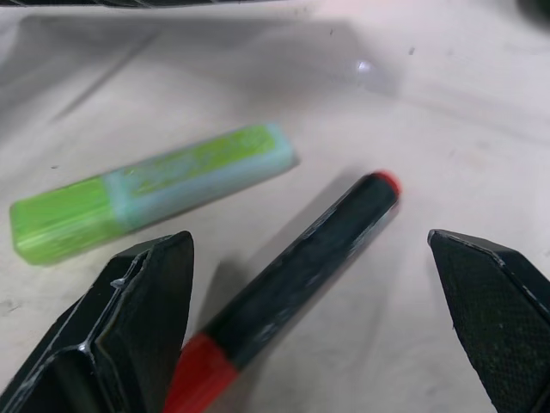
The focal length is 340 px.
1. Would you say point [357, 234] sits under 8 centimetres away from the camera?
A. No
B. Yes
A
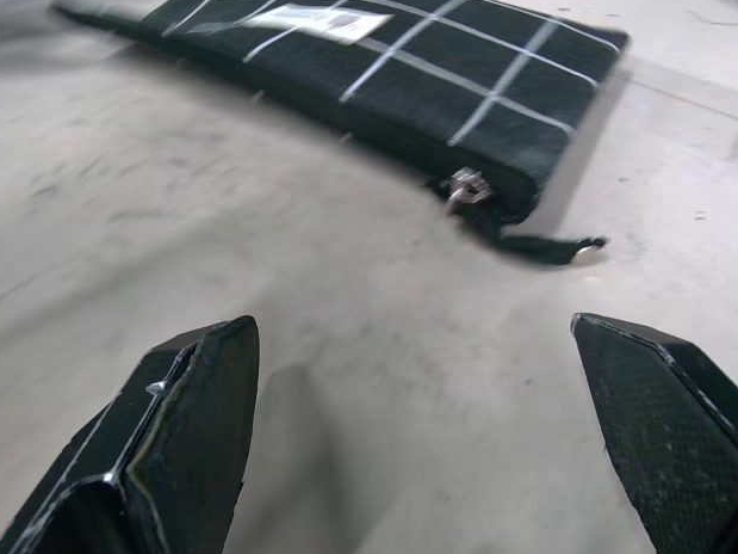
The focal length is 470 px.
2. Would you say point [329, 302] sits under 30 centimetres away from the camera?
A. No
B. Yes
B
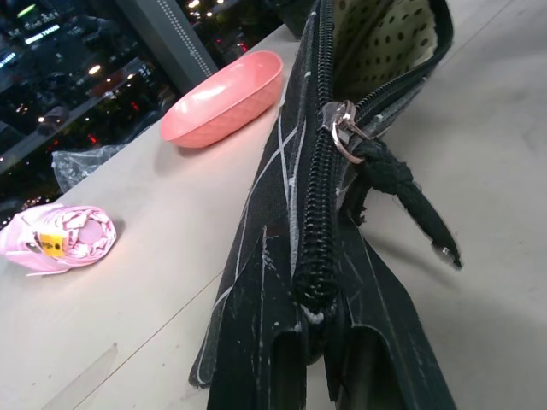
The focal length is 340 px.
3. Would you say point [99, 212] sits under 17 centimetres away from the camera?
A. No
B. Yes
A
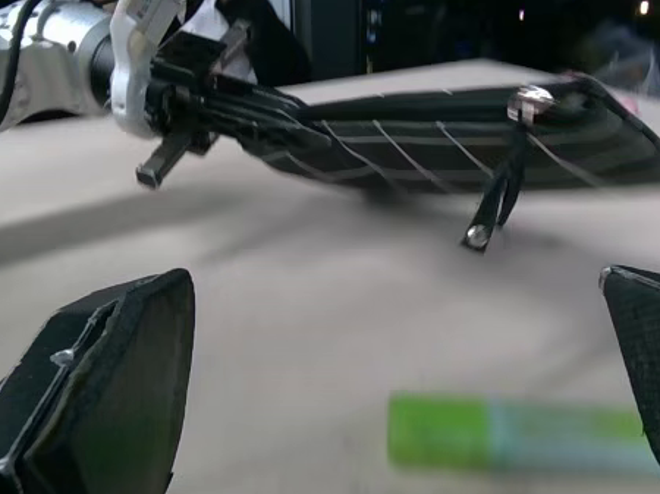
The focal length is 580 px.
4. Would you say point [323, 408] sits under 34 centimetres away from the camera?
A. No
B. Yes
B
